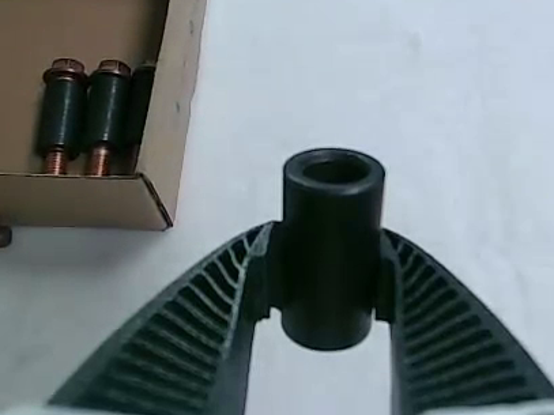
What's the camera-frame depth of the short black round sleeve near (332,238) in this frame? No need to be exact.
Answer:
Approximately 12cm.
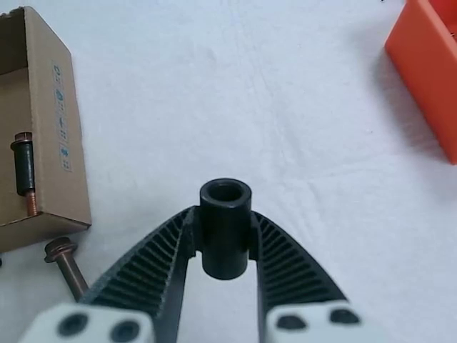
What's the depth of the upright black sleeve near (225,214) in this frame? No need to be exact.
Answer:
Approximately 12cm.
